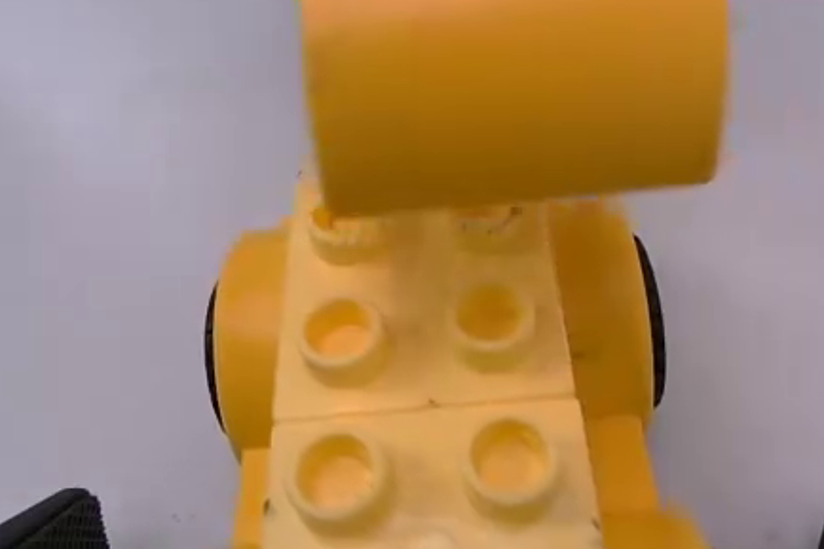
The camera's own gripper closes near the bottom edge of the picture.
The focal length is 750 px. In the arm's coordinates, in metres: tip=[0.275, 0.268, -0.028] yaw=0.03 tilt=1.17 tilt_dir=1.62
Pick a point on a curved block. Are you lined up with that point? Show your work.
Curved block: pixel (511, 18)
Going straight down, the gripper lands at: (461, 526)
Offset right in the picture ≈ 0.008 m
Offset up in the picture ≈ 0.011 m
Picture right, in the arm's axes = (cos(yaw), sin(yaw)) = (cos(0.03), sin(0.03)) = (1.000, 0.030)
Picture up, in the arm's axes = (-sin(yaw), cos(yaw)) = (-0.030, 1.000)
Move = offset right × picture right + offset up × picture up = 0.008 × (1.000, 0.030) + 0.011 × (-0.030, 1.000) = (0.008, 0.011) m
New position = tip + move = (0.275, 0.268) + (0.008, 0.011) = (0.283, 0.279) m
Distance to move = √(0.008² + 0.011²) = 0.014 m
Lined up (within 0.02 m)? 0.014 < 0.02, so yes
